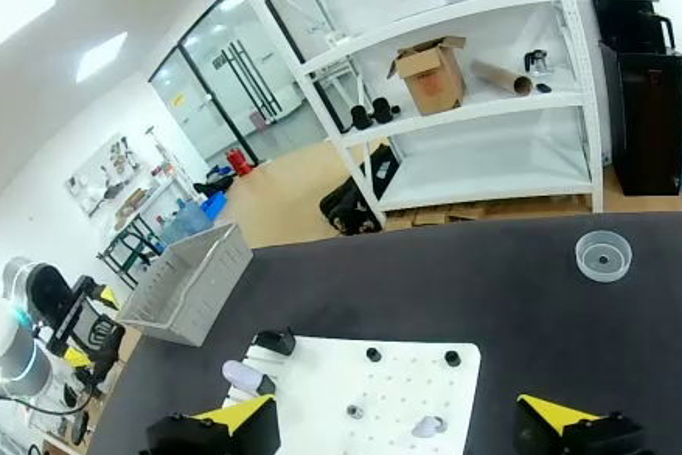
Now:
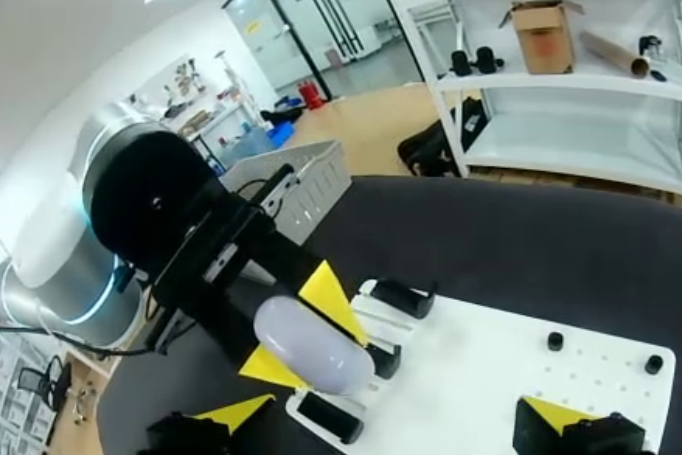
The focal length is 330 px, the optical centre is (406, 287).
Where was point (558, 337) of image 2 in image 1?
[374, 351]
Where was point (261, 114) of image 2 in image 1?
[194, 186]
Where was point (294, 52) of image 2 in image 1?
[218, 120]
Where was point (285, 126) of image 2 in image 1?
[217, 196]
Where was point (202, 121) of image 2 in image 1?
[140, 200]
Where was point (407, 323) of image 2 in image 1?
[281, 360]
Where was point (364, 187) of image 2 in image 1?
[261, 258]
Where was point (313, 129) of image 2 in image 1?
[244, 196]
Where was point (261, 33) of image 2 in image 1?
[186, 104]
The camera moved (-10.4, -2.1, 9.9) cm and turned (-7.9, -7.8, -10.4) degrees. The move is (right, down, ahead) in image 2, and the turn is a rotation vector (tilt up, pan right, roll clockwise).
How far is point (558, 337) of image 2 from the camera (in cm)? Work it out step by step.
Same point in image 1: (374, 351)
Lens distortion: too large to triangulate
Depth ≈ 21.8 cm
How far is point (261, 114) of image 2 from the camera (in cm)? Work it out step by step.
Same point in image 1: (194, 186)
Lens distortion: too large to triangulate
Depth ≈ 358.2 cm
